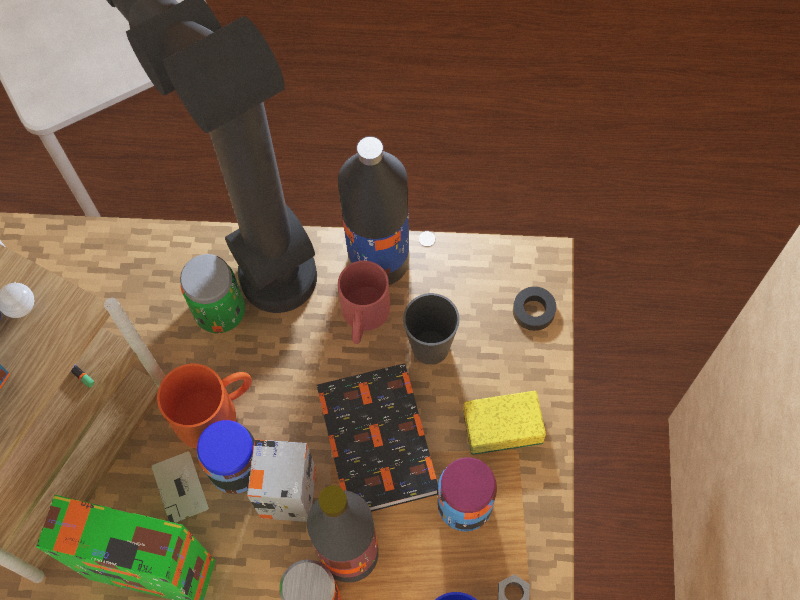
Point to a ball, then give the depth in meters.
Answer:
(16, 300), 1.248 meters

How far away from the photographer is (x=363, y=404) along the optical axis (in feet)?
4.960

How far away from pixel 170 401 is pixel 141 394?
0.196ft

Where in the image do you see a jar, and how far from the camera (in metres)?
(226, 455), 1.410 metres

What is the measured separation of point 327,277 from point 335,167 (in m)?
1.101

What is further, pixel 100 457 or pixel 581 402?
pixel 581 402

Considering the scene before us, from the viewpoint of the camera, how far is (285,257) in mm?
1489

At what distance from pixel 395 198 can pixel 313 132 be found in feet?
4.484

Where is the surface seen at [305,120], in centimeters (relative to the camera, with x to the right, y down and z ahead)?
(-23.0, -43.6, 273.2)

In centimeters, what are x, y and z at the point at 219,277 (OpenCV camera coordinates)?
(-23.9, -3.0, 148.9)

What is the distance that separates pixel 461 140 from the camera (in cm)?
270.2

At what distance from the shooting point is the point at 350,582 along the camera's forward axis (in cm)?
144.5

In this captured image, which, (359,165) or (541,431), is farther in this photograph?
(541,431)

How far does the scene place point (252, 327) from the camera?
158.8cm

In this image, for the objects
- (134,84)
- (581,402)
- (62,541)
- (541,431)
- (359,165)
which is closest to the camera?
(62,541)

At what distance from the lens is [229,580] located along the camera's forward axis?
4.755ft

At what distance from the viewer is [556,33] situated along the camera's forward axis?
9.250 ft

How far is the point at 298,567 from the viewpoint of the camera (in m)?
1.333

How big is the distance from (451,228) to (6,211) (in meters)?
1.048
